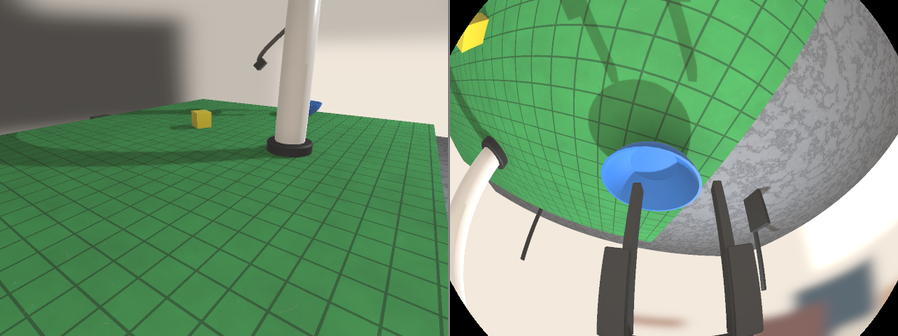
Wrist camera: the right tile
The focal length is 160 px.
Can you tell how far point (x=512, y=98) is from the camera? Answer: approx. 11.7cm
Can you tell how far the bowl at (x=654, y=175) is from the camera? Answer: approx. 21.2cm
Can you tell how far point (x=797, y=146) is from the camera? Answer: approx. 121.8cm
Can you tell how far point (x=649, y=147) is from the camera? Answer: approx. 13.2cm
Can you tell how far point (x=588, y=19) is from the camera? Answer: approx. 7.6cm
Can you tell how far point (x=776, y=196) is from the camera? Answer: approx. 187.4cm
